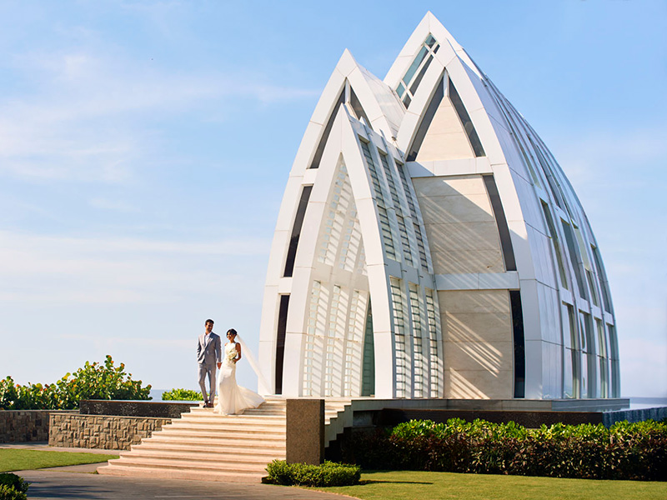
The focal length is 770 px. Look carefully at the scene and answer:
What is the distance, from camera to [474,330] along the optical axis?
82.3 feet

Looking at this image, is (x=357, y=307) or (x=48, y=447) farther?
(x=357, y=307)

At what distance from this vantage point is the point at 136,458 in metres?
15.6

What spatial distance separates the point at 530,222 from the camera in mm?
24750

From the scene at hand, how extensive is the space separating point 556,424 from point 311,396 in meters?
8.31

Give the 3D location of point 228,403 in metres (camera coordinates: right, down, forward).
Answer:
(-2.32, 3.41, 17.09)

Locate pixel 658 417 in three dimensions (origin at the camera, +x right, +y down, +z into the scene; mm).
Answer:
(11210, 5770, 26641)

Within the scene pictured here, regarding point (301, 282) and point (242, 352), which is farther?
point (301, 282)

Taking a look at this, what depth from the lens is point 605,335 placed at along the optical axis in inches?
1355

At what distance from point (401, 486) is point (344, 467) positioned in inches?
43.2

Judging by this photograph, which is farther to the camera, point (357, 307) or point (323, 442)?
point (357, 307)

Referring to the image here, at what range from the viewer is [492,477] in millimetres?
14680

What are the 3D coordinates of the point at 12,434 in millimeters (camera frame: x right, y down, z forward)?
(-9676, 5560, 23234)

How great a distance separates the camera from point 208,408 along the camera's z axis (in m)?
17.9

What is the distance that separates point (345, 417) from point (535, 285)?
31.4ft

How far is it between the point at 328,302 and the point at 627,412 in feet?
29.2

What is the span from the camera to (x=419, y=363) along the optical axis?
2305 centimetres

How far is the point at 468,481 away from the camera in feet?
45.7

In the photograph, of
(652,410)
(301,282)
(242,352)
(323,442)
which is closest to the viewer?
(323,442)

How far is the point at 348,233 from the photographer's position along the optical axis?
78.2 feet

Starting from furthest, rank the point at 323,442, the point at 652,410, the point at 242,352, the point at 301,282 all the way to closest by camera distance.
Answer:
the point at 652,410, the point at 301,282, the point at 242,352, the point at 323,442

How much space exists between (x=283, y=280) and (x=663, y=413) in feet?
47.5

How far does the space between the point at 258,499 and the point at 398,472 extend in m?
4.82
